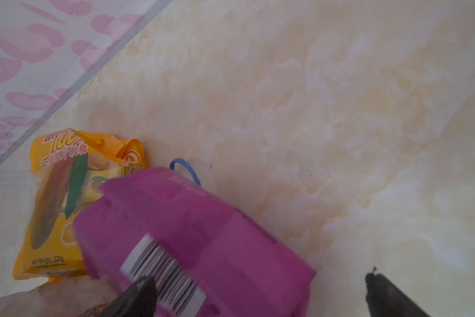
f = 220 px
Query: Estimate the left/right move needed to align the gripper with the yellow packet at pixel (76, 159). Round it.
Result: My estimate is 0.17 m left.
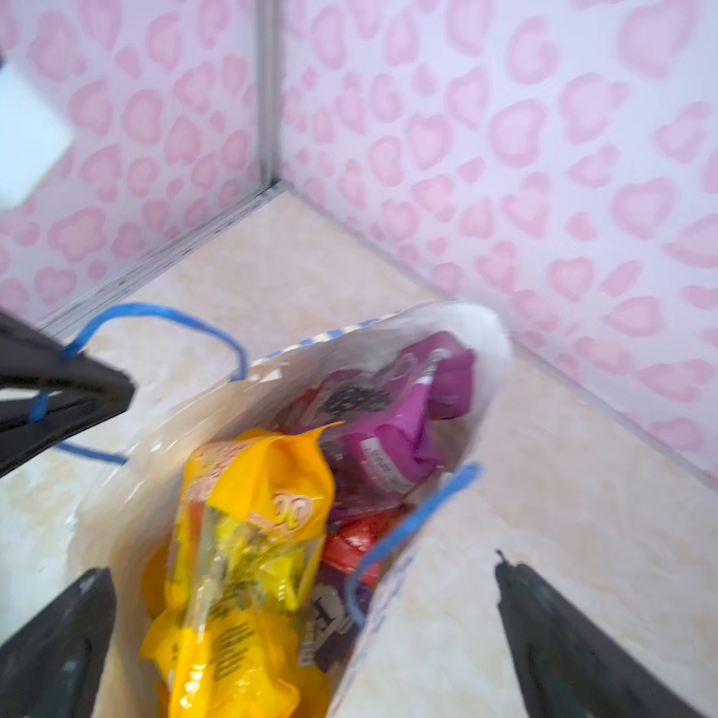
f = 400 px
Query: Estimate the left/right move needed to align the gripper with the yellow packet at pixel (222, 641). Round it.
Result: My estimate is 0.04 m left.
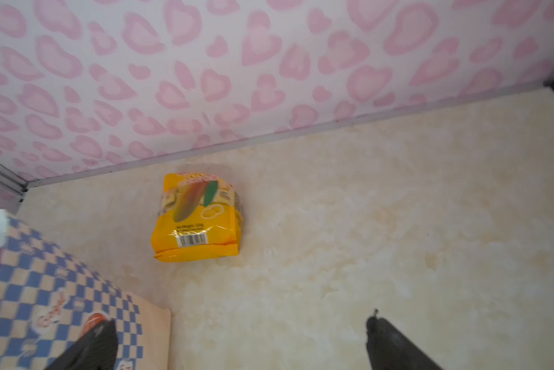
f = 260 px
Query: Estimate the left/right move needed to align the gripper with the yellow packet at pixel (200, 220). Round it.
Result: My estimate is 0.05 m left.
